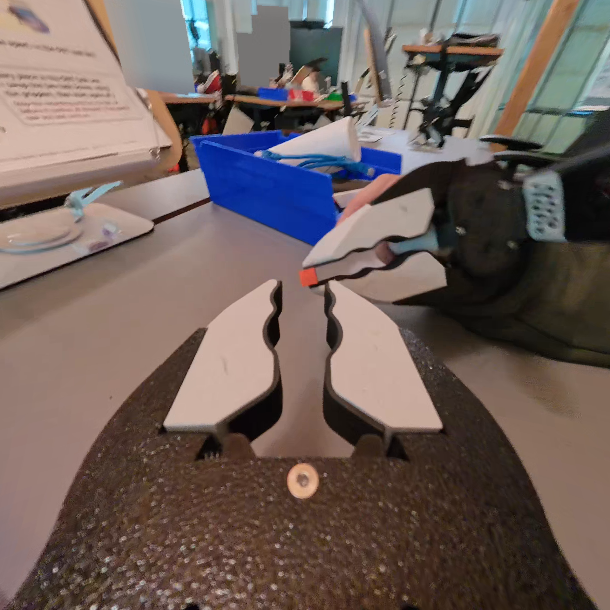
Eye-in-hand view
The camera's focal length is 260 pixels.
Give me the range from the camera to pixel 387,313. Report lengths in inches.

I'd say 10.8 inches.

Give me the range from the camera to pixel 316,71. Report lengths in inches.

I'd say 146.7 inches.

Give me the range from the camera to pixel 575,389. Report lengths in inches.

I'd say 8.4 inches.

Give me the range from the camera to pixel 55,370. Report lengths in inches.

I'd say 7.7 inches.

